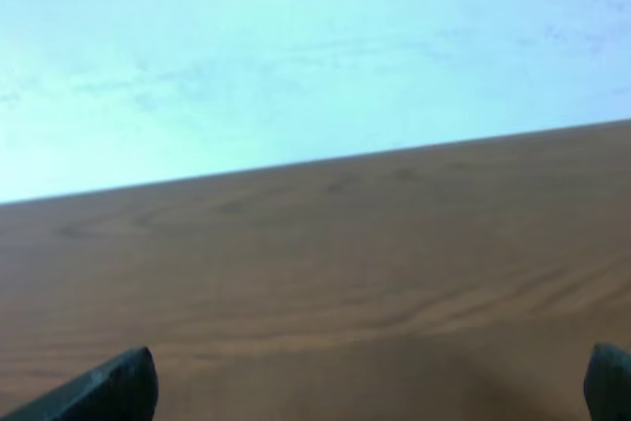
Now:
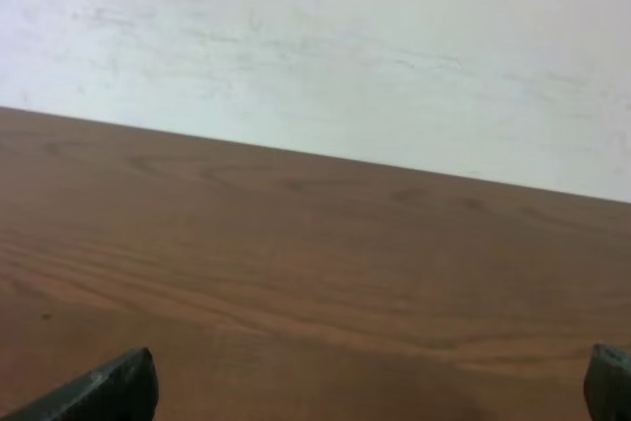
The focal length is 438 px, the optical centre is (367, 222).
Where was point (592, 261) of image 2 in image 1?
[523, 197]
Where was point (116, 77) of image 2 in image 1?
[18, 152]
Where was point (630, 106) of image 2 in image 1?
[521, 41]
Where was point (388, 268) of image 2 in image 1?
[334, 262]
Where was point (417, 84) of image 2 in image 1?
[318, 75]
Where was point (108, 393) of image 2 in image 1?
on the gripper
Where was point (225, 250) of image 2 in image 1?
[174, 293]
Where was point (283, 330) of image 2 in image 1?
[245, 353]
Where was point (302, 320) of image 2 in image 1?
[262, 338]
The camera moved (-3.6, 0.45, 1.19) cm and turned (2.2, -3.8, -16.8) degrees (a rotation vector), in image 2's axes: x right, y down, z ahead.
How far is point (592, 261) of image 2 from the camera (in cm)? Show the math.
Same point in image 1: (523, 197)
Lens distortion: small
Corrected for the turn = (523, 197) rotated by (-2.2, 3.8, 16.8) degrees = (554, 265)
Shift in x = 554 - 592 = -38 px
Pixels from centre = 554 - 367 = 187 px
Depth = (focal length · move right - pixels from centre · move ahead) / shift = (438 · (-3.6) - 187 · 1.19) / (-38) = (-1576.8 - 222.53) / (-38) = -1799.33 / (-38) = 47.4 cm
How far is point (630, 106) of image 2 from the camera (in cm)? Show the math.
Same point in image 1: (521, 41)
Lens distortion: small
Corrected for the turn = (521, 41) rotated by (-2.2, 3.8, 16.8) degrees = (596, 112)
Shift in x = 596 - 630 = -34 px
Pixels from centre = 596 - 367 = 229 px
Depth = (focal length · move right - pixels from centre · move ahead) / shift = (438 · (-3.6) - 229 · 1.19) / (-34) = (-1576.8 - 272.51) / (-34) = -1849.31 / (-34) = 54.4 cm
